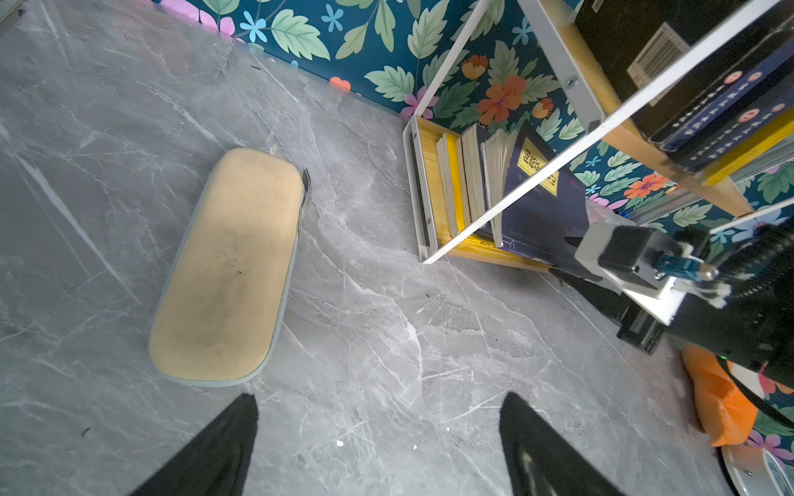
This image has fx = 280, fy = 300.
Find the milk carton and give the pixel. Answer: I don't see the milk carton anywhere in the frame.
Does this frame include the beige oblong case? Answer: Yes
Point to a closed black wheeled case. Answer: This photo doesn't show any closed black wheeled case.
